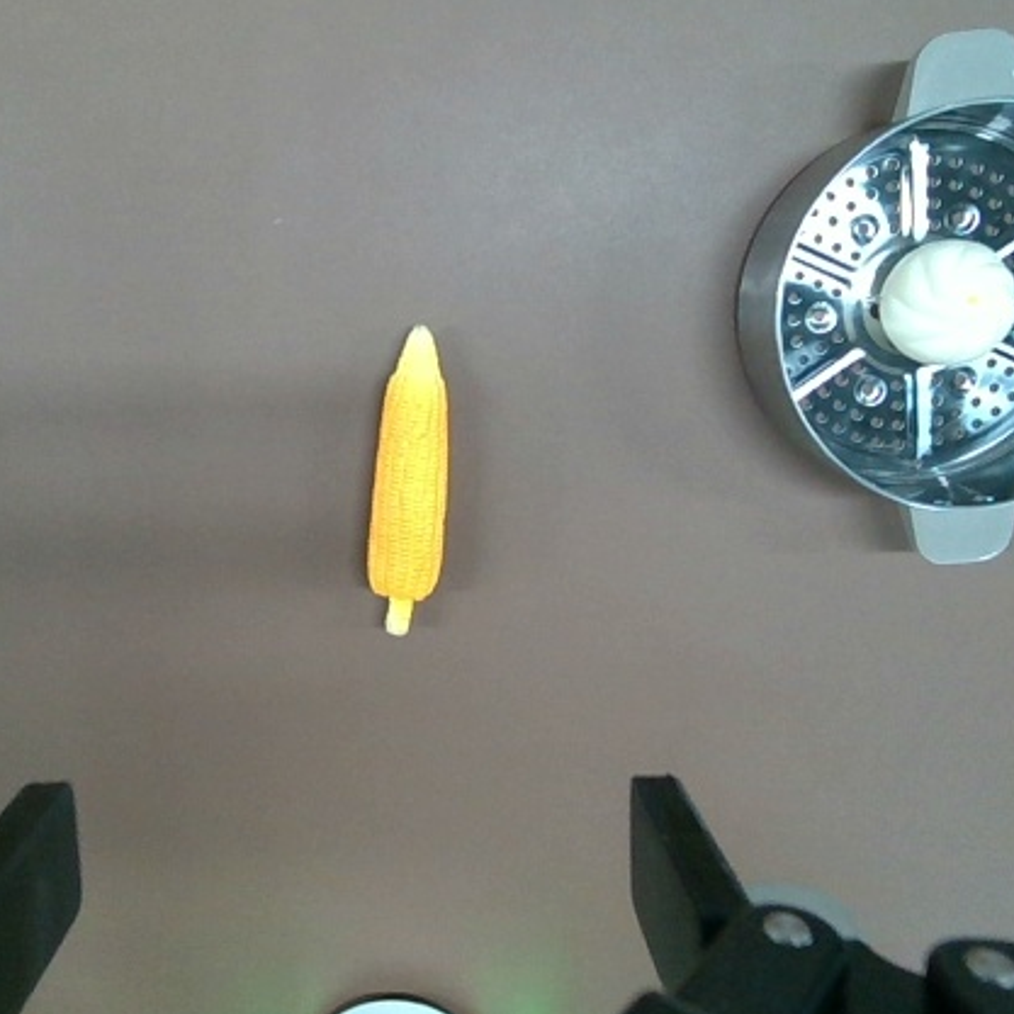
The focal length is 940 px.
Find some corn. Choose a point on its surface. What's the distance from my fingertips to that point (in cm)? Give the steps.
Where the fingertips would meet: at (357, 793), depth ≈ 16.4 cm
Corn: at (409, 458), depth ≈ 60.7 cm
Forward = object depth - fingertip depth = 60.7 - 16.4 = 44.3 cm
Right of the fingertips ≈ 0.5 cm
Down from the fingertips ≈ -5.5 cm
Distance = √(forward² + right² + down²) = √(44.3² + 0.5² + (-5.5)²) = 44.6 cm
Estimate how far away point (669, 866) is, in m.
0.122
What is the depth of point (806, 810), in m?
0.682
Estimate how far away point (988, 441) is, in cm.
61.8
